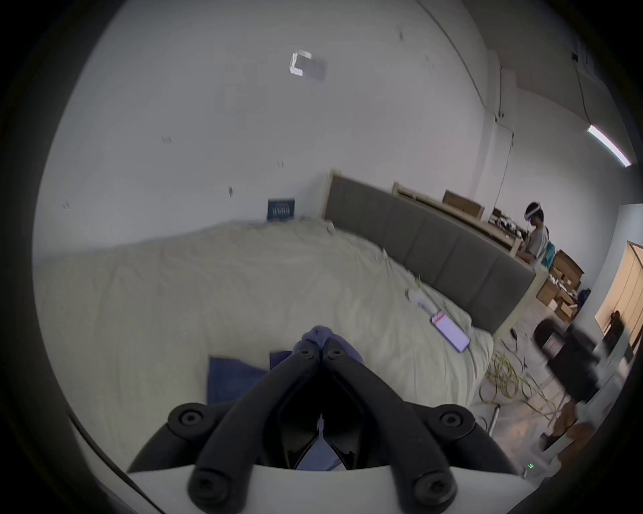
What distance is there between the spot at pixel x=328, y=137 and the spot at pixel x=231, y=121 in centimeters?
60.5cm
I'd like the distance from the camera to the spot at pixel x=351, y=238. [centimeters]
89.8cm
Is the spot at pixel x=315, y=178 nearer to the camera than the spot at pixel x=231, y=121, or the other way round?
the spot at pixel x=231, y=121
